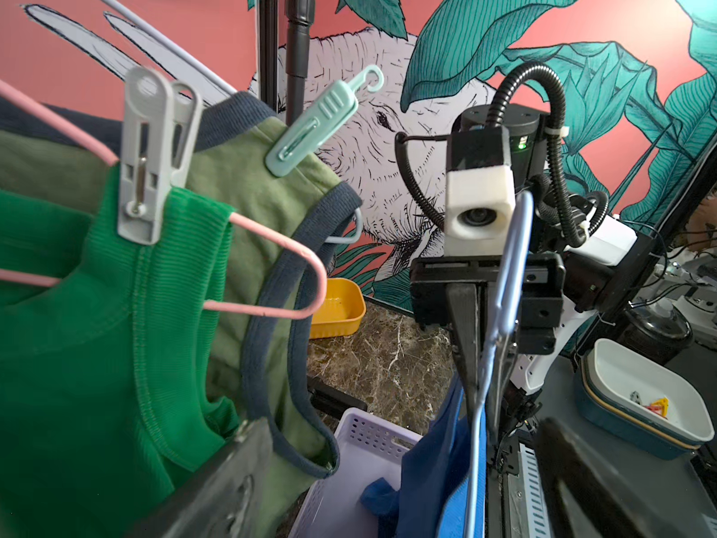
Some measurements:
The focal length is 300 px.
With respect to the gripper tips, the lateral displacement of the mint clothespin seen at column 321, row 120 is 3.9 cm to the left.
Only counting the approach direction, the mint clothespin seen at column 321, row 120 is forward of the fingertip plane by 10.3 cm.
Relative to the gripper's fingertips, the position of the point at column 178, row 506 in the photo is lower.
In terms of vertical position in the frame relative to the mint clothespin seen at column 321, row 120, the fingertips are further down.
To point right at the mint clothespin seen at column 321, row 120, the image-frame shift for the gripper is up.
